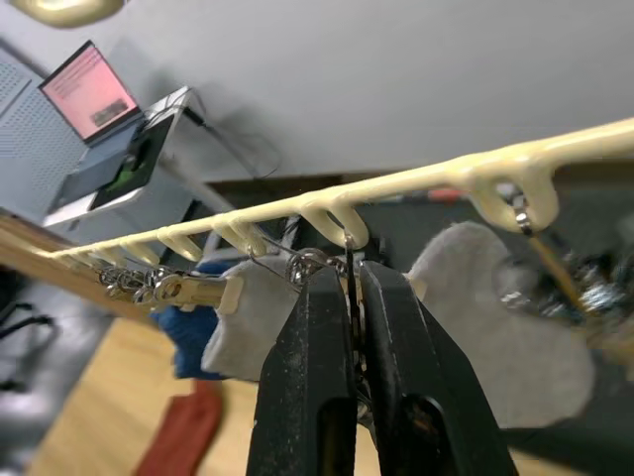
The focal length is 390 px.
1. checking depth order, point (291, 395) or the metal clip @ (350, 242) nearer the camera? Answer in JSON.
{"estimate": "point (291, 395)"}
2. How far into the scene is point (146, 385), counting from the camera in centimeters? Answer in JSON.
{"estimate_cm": 49.7}
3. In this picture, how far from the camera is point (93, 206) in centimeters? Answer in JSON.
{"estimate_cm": 105.7}
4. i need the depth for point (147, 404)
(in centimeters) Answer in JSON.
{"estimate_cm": 47.6}
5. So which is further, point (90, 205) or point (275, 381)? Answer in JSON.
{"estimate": "point (90, 205)"}
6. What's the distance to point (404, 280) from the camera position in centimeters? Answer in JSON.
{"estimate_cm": 8.6}
